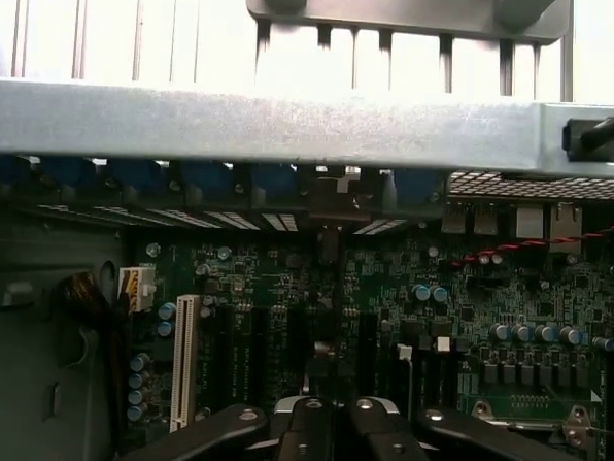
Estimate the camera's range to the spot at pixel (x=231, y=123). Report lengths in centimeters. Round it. It's 9 centimeters away.
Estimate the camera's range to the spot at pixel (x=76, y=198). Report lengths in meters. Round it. Roughly 0.13 meters.
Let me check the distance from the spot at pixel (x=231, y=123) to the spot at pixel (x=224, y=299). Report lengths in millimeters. Somewhere around 162 millimeters.
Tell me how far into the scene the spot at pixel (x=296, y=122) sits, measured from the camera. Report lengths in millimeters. Estimated at 88 millimeters.
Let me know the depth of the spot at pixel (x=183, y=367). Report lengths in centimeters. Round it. Roughly 22 centimeters from the viewpoint.
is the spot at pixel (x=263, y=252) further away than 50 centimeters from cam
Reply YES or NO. NO
